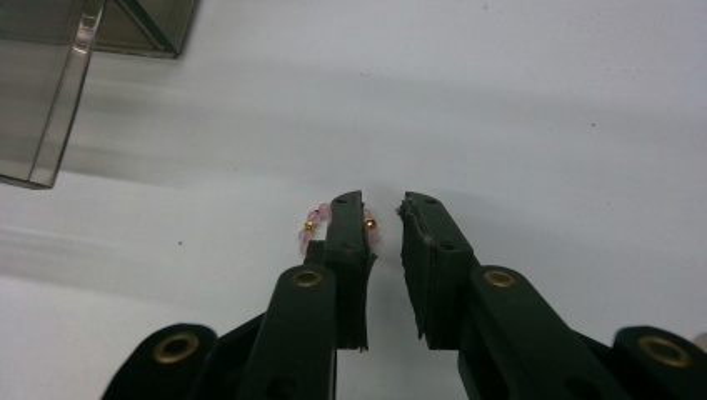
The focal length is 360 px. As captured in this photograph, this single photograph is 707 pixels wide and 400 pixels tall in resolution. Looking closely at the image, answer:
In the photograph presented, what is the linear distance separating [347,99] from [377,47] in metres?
0.026

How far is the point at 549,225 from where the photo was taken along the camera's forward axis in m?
0.125

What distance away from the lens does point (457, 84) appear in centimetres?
14.1

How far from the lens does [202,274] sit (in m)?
0.126

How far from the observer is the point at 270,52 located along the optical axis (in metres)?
0.148

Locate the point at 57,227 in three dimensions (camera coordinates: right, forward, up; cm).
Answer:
(-10.9, 13.3, -1.0)

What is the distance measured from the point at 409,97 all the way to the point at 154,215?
0.105 meters

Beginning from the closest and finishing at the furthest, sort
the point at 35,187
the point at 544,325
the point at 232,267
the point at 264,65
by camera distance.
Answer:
1. the point at 544,325
2. the point at 35,187
3. the point at 232,267
4. the point at 264,65

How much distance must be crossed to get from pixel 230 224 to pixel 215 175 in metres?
0.020

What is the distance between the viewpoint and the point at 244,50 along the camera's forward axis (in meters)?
0.149

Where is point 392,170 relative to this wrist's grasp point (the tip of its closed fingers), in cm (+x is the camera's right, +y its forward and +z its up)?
(0.6, 2.1, 1.7)

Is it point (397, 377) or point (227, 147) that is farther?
point (227, 147)

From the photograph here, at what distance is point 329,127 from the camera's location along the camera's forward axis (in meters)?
0.138

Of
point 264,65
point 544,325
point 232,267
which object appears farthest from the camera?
point 264,65

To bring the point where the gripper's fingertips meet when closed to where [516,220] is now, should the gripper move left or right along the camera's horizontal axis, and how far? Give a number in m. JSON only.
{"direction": "right", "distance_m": 0.048}

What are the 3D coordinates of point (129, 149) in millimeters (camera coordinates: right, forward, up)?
(-87, 140, 20)

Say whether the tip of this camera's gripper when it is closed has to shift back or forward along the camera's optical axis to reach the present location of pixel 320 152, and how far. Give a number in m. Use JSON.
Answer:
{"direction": "forward", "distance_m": 0.024}

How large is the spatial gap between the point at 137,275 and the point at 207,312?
2.9 centimetres

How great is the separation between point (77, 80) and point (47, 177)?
0.030 metres

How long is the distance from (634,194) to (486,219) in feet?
0.175

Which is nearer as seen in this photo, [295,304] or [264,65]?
[295,304]

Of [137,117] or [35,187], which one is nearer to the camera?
[35,187]

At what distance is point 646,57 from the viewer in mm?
140

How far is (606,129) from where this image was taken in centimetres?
13.3

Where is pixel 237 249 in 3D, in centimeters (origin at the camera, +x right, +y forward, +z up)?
(-4.1, 12.8, -1.8)

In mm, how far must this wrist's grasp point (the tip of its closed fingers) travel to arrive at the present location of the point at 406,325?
37

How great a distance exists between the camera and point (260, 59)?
0.484ft
